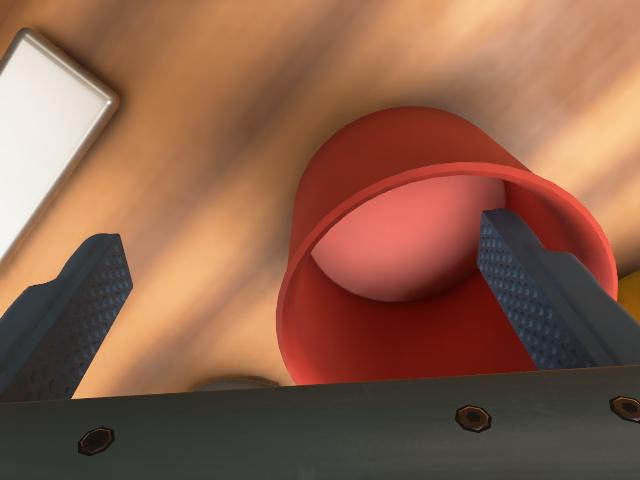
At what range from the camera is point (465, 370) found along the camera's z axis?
0.625ft

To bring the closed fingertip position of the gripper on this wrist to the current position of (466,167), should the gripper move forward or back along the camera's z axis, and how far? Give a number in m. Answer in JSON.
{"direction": "back", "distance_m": 0.036}

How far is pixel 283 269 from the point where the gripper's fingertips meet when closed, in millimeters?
69

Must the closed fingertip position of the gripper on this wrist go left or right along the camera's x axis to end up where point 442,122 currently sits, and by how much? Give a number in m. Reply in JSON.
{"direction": "right", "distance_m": 0.047}

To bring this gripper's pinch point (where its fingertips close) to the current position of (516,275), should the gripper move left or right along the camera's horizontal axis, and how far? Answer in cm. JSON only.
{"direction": "right", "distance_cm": 5.6}

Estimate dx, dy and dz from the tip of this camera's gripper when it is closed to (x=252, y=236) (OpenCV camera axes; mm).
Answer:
(-24, -4, 59)

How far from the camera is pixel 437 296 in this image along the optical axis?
0.763 feet

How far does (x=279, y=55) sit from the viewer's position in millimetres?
190

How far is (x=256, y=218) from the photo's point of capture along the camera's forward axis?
0.219 meters

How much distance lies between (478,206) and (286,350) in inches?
4.29

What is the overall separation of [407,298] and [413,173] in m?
0.117

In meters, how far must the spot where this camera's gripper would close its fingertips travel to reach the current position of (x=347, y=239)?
0.060

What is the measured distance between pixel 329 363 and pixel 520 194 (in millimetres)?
93

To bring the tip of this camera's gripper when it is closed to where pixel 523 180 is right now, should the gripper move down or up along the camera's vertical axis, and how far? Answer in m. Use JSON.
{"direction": "up", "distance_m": 0.018}

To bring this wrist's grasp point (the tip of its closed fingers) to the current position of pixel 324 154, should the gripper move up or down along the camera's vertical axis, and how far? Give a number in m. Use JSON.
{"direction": "up", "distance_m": 0.034}

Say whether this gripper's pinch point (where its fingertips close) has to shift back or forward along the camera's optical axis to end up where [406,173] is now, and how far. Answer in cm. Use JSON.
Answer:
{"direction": "back", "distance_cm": 3.5}

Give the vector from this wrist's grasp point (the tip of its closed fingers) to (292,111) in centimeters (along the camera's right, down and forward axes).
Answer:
(-0.5, -5.2, 3.5)

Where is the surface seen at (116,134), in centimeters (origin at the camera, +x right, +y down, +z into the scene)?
(-7.9, -4.1, 20.2)

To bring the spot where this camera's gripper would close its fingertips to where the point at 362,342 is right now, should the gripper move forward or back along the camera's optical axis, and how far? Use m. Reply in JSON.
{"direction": "forward", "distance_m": 0.040}

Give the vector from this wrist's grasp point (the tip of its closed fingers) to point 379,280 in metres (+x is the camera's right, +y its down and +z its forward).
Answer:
(0.032, 0.015, 0.067)
